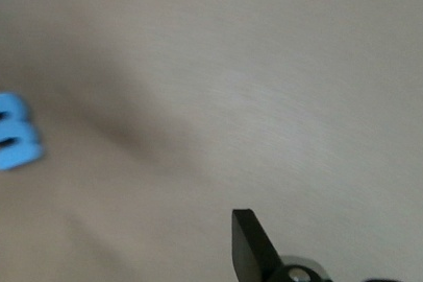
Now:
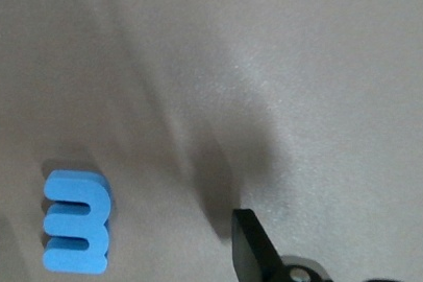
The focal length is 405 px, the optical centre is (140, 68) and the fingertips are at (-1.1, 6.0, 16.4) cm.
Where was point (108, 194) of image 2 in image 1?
[22, 100]
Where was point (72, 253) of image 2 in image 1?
[9, 149]
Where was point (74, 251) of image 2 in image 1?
[10, 147]
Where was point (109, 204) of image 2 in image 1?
[25, 106]
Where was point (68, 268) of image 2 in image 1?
[10, 163]
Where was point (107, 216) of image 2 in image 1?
[25, 113]
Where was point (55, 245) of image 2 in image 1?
out of view
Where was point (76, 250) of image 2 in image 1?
[11, 146]
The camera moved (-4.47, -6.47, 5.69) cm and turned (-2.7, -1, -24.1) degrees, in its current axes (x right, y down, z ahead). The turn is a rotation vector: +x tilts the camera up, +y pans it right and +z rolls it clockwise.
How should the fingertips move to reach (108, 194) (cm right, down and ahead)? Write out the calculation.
Match in image 1: (22, 100)
Lens distortion: small
Without the rotation = (22, 100) rotated by (2.7, 1, 24.1) degrees = (31, 32)
Shift in y = 32 - 194 = -162 px
Pixels from centre = 32 - 68 = -36 px
Depth = (focal length × move down - pixels from centre × move ahead) / shift = (405 × (-6.47) - (-36) × 5.69) / (-162) = (-2620.35 - (-204.84)) / (-162) = -2415.51 / (-162) = 14.9 cm
Right of the camera = (x - centre x) × depth / focal length = (108 - 140) × 14.9 / 405 = -1.2 cm
Down from the camera = (y - centre y) × depth / focal length = (194 - 68) × 14.9 / 405 = 4.6 cm
From the fingertips = (right, down, depth) - fingertips = (-1.2, 4.6, 14.9) - (-1.1, 6.0, 16.4) = (-0.1, -1.4, -1.5) cm
Between the fingers? maybe
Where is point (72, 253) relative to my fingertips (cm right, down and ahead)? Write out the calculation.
Match in image 1: (9, 149)
Lens distortion: small
Without the rotation = (9, 149) rotated by (2.7, 1, 24.1) degrees = (0, 71)
Shift in y = 71 - 253 = -182 px
Pixels from centre = 71 - 68 = 3 px
Depth = (focal length × move down - pixels from centre × move ahead) / shift = (405 × (-6.47) - 3 × 5.69) / (-182) = (-2620.35 - 17.07) / (-182) = -2637.42 / (-182) = 14.5 cm
Right of the camera = (x - centre x) × depth / focal length = (72 - 140) × 14.5 / 405 = -2.4 cm
Down from the camera = (y - centre y) × depth / focal length = (253 - 68) × 14.5 / 405 = 6.6 cm
From the fingertips = (right, down, depth) - fingertips = (-2.4, 6.6, 14.5) - (-1.1, 6.0, 16.4) = (-1.3, 0.6, -1.9) cm
Between the fingers? yes
